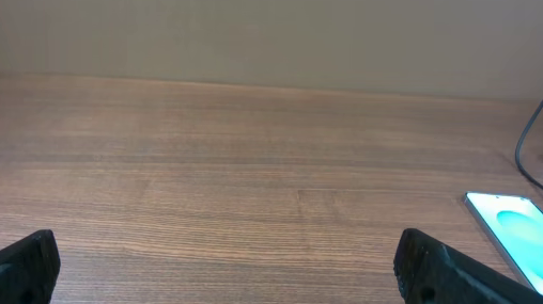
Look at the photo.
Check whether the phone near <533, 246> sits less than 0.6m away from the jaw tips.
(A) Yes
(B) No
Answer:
A
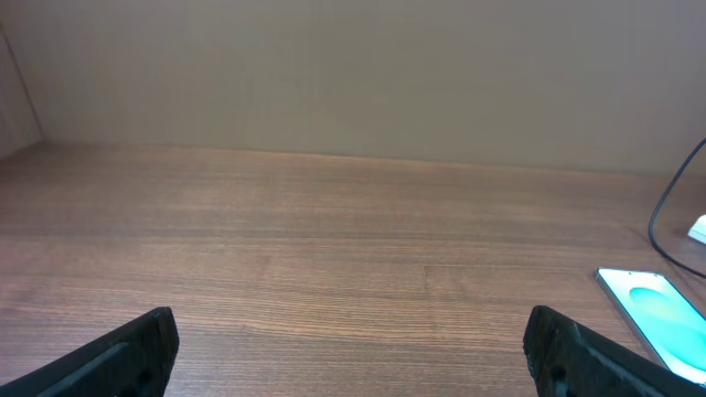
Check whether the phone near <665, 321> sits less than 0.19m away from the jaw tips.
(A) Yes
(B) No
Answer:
B
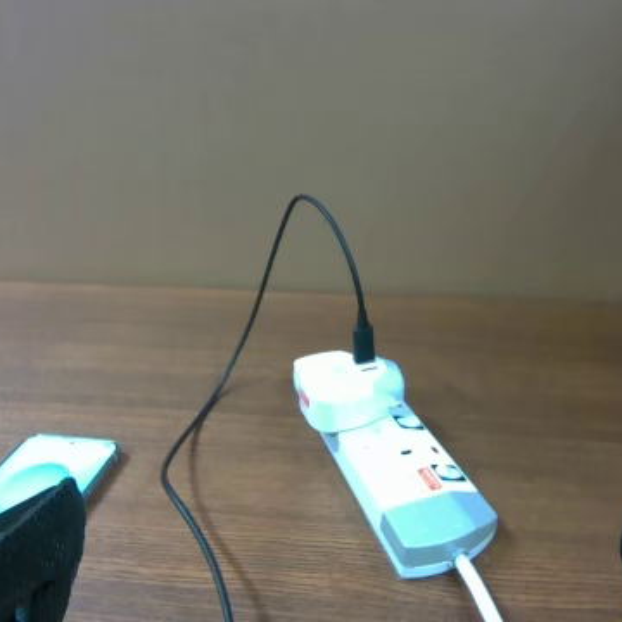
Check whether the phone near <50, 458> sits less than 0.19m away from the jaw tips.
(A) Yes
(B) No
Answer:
B
